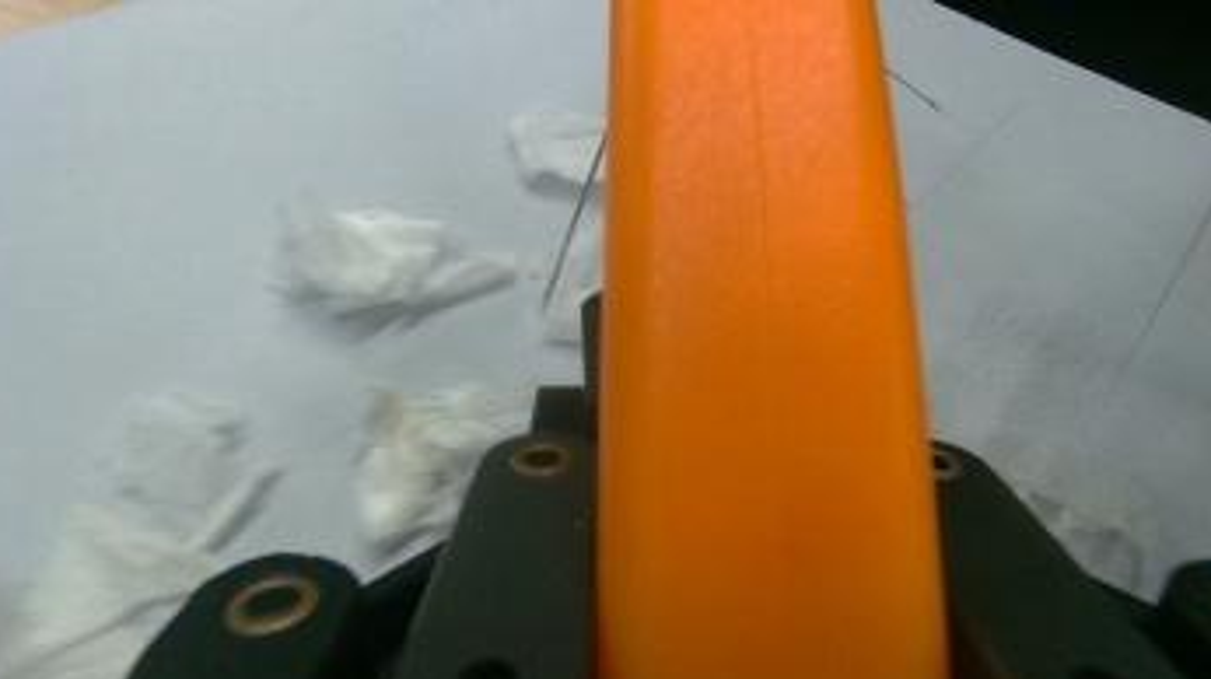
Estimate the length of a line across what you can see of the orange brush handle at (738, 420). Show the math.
Actual span ≈ 2.8 cm
Endpoints: (603, 420), (922, 420)
Span in pixels = 922 − 603 = 319 px
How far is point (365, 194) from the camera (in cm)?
25.5
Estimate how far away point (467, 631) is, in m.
0.061
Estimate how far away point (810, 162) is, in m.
0.070
